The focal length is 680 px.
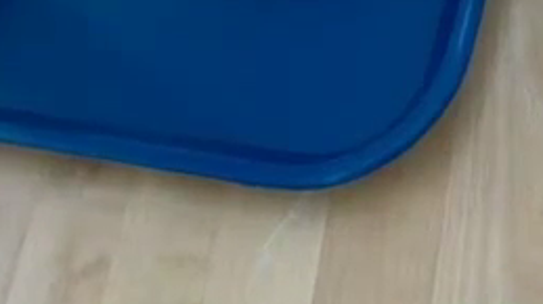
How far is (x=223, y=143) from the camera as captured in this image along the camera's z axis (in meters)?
0.31

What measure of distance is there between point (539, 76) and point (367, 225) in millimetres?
91

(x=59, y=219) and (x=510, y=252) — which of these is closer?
(x=510, y=252)

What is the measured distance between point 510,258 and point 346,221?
2.64 inches

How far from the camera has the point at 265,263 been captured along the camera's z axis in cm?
27.8

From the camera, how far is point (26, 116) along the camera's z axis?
35.2 cm

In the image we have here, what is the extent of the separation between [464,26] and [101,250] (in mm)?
180

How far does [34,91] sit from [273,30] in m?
0.12

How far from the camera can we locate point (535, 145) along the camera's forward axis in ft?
0.82

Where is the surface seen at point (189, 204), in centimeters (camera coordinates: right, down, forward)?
(-3.3, 2.3, 30.4)

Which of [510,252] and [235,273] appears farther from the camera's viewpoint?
[235,273]

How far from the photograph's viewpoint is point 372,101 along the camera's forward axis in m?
0.29

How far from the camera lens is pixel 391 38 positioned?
0.30 meters

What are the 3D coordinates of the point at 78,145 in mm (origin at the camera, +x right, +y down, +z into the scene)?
(-79, -1, 316)

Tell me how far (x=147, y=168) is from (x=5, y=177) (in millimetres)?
75

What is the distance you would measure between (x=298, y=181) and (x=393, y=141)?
3.9 centimetres

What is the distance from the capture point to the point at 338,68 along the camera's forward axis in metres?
0.30

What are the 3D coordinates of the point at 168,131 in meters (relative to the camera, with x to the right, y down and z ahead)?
(-0.043, -0.008, 0.323)

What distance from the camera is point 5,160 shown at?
1.169ft

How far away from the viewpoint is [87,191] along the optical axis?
329 millimetres
